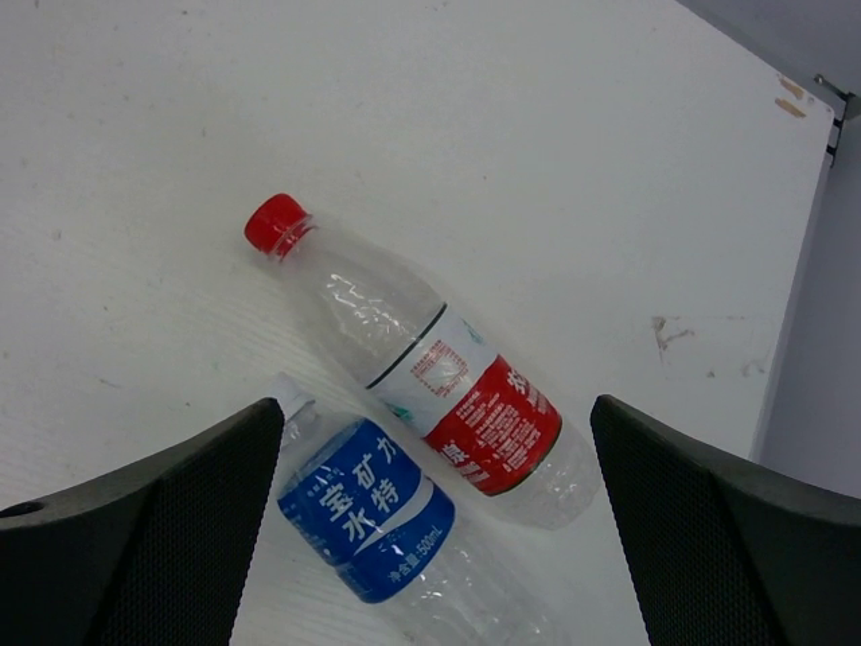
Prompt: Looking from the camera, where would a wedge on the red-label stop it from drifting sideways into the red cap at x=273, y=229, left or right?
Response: Left

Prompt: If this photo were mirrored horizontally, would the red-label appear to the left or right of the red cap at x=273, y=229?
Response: Left

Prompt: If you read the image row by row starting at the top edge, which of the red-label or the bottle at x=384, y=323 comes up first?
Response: The bottle

